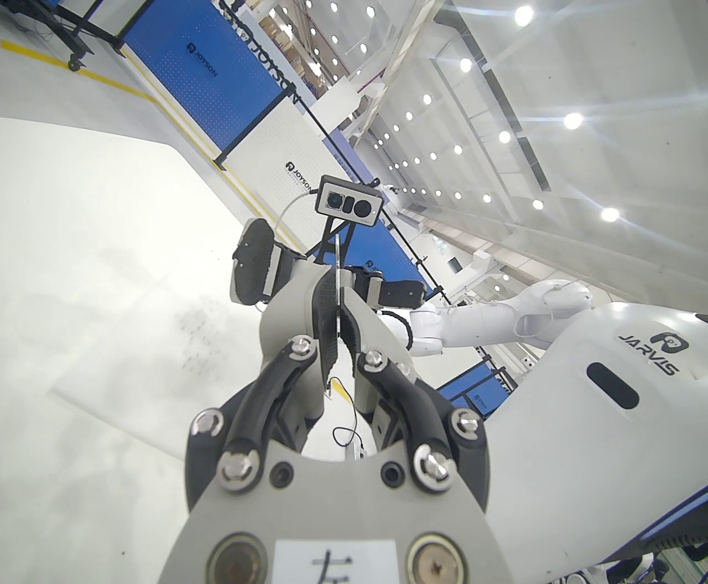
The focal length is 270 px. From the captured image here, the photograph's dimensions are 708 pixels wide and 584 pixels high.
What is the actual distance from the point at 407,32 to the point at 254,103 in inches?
197.98

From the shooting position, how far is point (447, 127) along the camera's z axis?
22.124ft

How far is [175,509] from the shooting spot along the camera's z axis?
21.3cm

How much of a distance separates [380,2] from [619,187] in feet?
19.608

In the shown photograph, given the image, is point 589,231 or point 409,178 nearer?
point 589,231

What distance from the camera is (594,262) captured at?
5.589m

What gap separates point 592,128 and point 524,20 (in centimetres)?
213.6

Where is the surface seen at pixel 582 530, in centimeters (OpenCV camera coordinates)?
(27.7, 27.6, 26.9)

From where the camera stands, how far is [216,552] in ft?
0.158

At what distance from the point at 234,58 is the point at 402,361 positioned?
134.38 inches

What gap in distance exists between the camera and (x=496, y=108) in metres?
5.480

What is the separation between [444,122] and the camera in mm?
6748

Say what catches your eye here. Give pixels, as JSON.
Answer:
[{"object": "thin silver key", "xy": [337, 253]}]

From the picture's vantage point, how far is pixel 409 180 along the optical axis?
322.57 inches

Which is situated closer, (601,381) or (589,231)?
(601,381)

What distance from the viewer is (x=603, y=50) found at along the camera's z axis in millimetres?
3289

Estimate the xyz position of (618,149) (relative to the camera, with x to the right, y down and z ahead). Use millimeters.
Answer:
(4613, -2407, 4022)

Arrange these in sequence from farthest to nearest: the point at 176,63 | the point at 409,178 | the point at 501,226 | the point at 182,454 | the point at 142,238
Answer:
the point at 409,178 > the point at 501,226 > the point at 176,63 > the point at 142,238 > the point at 182,454
